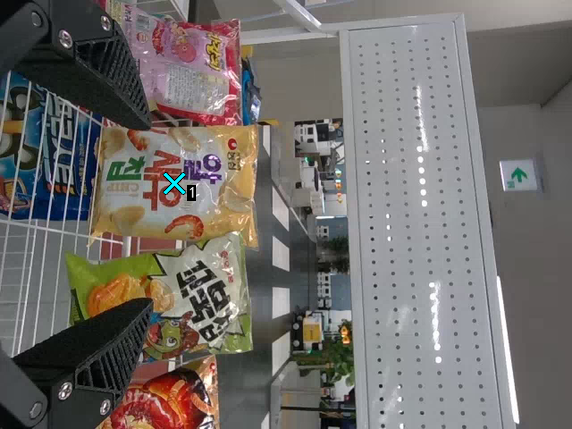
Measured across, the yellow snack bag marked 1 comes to 0.21 m.
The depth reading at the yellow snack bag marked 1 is 0.47 m.
